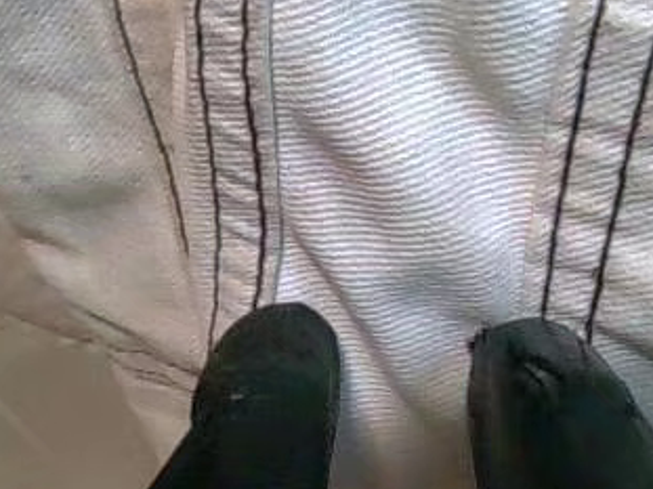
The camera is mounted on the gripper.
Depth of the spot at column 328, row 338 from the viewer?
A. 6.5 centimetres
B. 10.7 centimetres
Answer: B
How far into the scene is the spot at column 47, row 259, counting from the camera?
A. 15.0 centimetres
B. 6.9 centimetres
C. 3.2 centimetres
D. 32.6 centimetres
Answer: A
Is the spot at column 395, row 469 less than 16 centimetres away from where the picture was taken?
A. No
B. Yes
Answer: B
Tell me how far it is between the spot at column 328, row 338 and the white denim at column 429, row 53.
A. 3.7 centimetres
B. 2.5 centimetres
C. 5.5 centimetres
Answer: A
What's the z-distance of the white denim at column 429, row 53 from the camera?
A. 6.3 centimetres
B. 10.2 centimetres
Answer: B
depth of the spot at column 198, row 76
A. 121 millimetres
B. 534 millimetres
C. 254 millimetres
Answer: A
